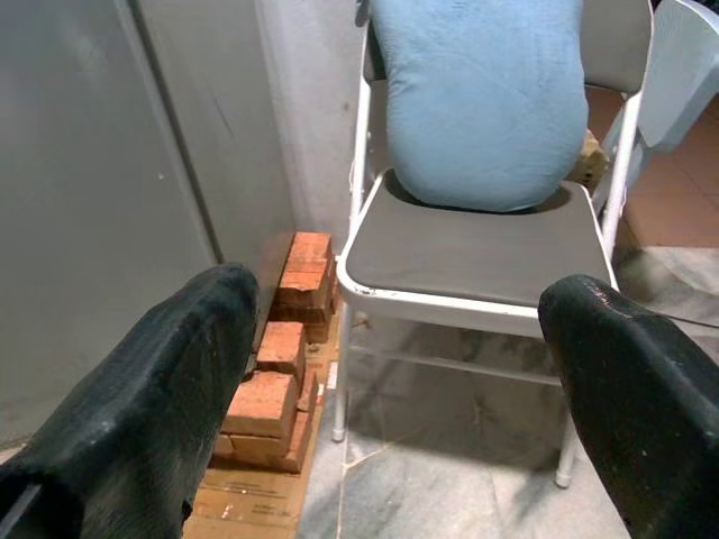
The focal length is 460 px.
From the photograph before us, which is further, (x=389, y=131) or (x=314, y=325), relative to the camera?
(x=314, y=325)

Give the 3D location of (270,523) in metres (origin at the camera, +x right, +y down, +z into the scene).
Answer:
(-0.155, 0.455, 0.794)

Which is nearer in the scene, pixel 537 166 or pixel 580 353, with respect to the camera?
pixel 580 353

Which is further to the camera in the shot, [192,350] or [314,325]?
[314,325]

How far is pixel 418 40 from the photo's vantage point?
68.3 centimetres

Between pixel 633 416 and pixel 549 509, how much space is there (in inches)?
34.09

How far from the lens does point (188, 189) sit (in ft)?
1.830

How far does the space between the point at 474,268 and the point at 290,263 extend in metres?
0.481

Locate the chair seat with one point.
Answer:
(472, 253)

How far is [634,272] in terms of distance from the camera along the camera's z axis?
1.198 m

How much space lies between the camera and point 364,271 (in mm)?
657

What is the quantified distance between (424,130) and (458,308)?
0.302 meters

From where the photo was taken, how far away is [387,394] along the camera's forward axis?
96.7 centimetres

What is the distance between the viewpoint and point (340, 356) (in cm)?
85.5

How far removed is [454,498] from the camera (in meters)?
0.805

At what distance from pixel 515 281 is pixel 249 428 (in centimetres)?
49.7

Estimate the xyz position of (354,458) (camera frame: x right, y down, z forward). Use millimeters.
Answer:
(-7, 372, 870)

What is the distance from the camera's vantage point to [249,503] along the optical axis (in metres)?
0.822
